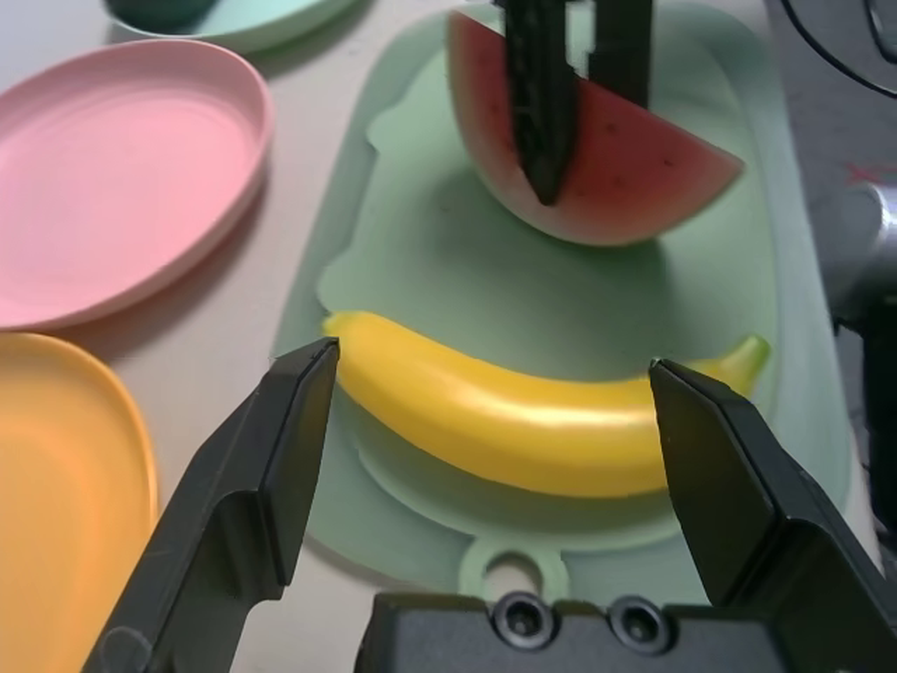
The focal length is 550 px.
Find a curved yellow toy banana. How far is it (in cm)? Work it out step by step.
Location: (562, 438)
Opposite edges: (478, 476), (502, 370)
Size in the image = √((502 - 478)² + (476 - 370)²) = 109 px
True size ≈ 3.4 cm
Distance = focal length · true size / size in the image = 550 · 3.4 / 109 = 17.2 cm
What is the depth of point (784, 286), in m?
0.22
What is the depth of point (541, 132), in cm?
19.4
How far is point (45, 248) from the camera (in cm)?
26.9
